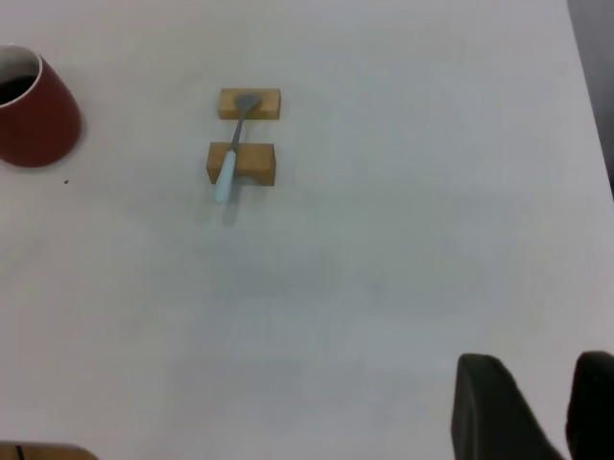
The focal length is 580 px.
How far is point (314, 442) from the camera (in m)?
0.44
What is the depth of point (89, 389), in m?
0.47
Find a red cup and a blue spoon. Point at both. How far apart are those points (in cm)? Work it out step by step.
Red cup: at (34, 119), depth: about 53.0 cm
Blue spoon: at (231, 158), depth: about 52.5 cm
Gap across the image: about 18.1 cm
Depth gap = 53.0 - 52.5 = 0.5 cm
Total distance = sqrt(gap across the image^2 + depth gap^2) = sqrt(18.1^2 + 0.5^2) = 18.1 cm
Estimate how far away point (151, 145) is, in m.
0.59
